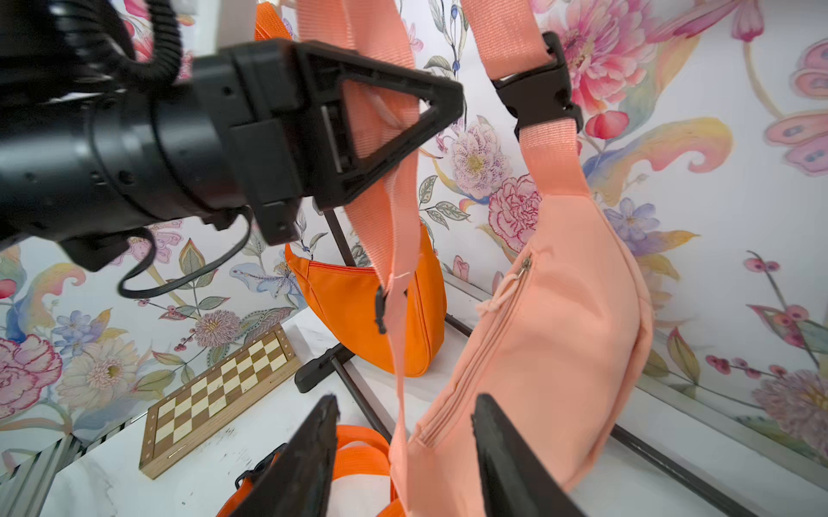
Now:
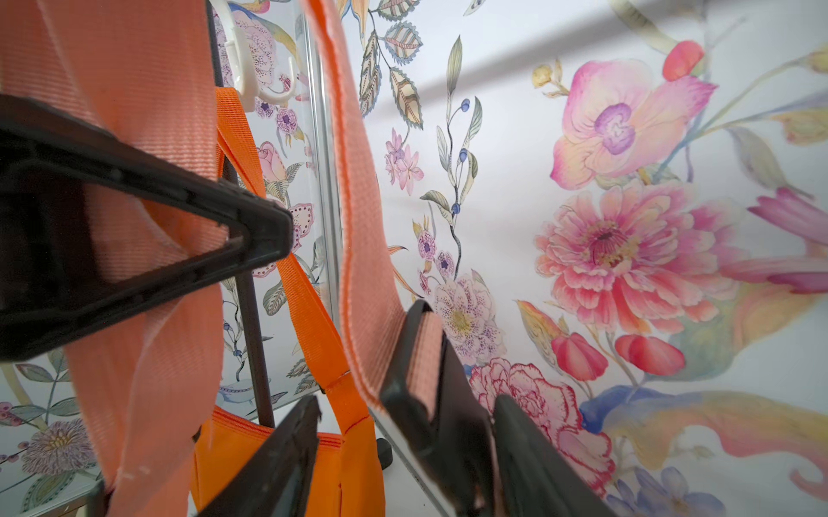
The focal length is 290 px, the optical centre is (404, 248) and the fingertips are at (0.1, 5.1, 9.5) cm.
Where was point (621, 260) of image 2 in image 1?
[584, 59]
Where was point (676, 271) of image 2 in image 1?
[619, 52]
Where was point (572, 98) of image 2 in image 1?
out of view
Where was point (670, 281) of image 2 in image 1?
[616, 62]
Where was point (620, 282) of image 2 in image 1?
[584, 77]
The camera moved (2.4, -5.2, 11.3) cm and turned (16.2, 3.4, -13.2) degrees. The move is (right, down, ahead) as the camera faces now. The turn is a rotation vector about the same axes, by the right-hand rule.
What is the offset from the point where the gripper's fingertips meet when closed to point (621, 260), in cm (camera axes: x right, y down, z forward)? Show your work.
In image 1: (584, 59)
Lens distortion: small, but non-square pixels can throw off triangulation
Depth by eye: about 21.0 cm
Right of the camera = (x - centre x) * depth / focal length = (621 - 404) * 21.0 / 290 = 15.7 cm
Down from the camera = (y - centre y) * depth / focal length = (260 - 248) * 21.0 / 290 = 0.9 cm
From the fingertips = (right, down, depth) - fingertips = (15.7, 0.9, 21.0) - (0.1, 5.1, 9.5) = (15.6, -4.2, 11.5) cm
Between the fingers? no
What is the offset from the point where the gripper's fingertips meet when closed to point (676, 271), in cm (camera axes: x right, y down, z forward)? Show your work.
In image 1: (619, 52)
Lens distortion: small
Corrected for the turn = (619, 52) rotated by (-16.2, -3.4, 13.2) degrees = (597, 201)
Disparity in x = 597 - 676 = -79 px
Pixels from centre = 597 - 404 = 193 px
Depth = (focal length * move right - pixels from centre * move ahead) / disparity = (290 * 2.4 - 193 * 11.3) / (-79) = (696 - 2180.9) / (-79) = -1484.9 / (-79) = 18.8 cm
Right of the camera: about 17.8 cm
Down from the camera: about 1.4 cm
From the fingertips = (right, down, depth) - fingertips = (17.8, 1.4, 18.8) - (0.1, 5.1, 9.5) = (17.7, -3.7, 9.3) cm
Between the fingers? no
